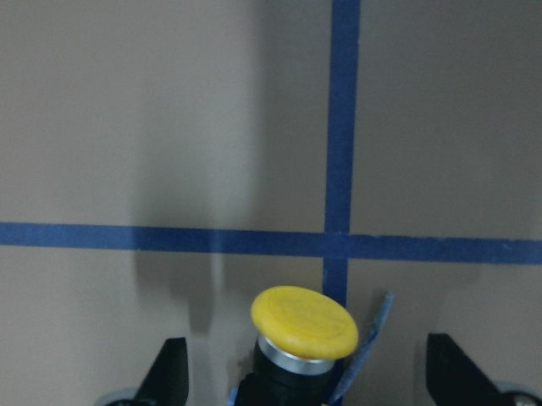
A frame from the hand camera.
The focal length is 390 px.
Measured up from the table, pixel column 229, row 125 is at 0 cm.
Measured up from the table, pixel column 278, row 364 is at 3 cm.
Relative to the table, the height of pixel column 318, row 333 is 3 cm.
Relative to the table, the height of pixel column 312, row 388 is 3 cm.
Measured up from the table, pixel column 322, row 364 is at 3 cm.
